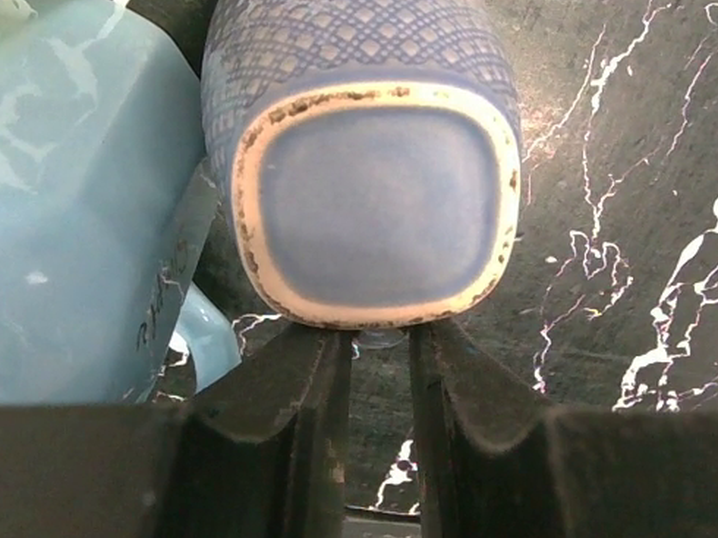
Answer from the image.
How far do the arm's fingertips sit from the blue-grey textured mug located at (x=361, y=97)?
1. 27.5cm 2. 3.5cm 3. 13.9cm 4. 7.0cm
4. 7.0cm
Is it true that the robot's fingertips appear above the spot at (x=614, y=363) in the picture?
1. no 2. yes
2. yes
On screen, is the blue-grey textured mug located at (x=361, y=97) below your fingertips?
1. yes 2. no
2. no
